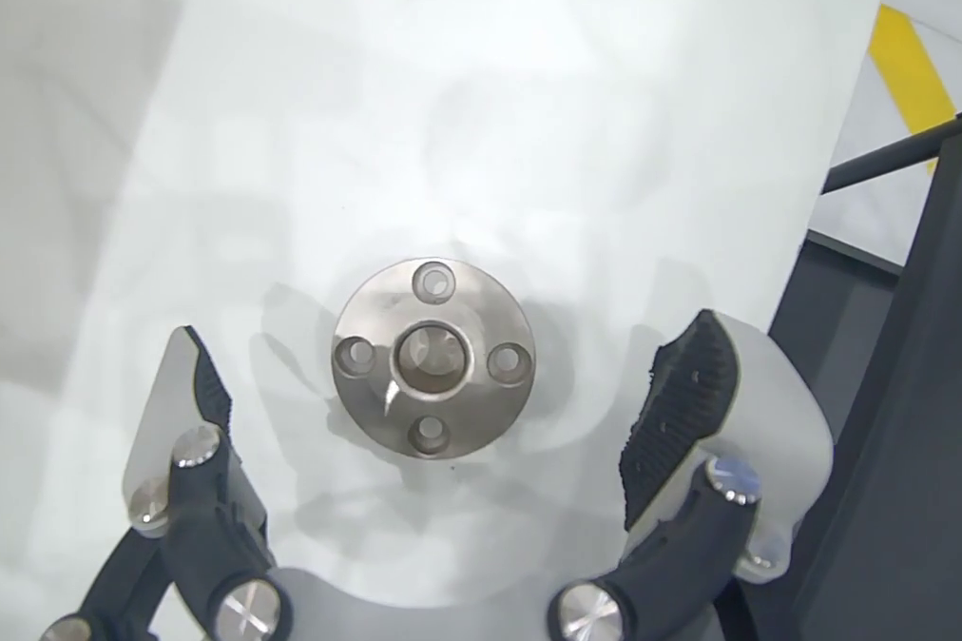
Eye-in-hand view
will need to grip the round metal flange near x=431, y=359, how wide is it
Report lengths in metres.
About 0.056 m.
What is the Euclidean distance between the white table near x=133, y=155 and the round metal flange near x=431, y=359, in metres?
About 0.124 m.
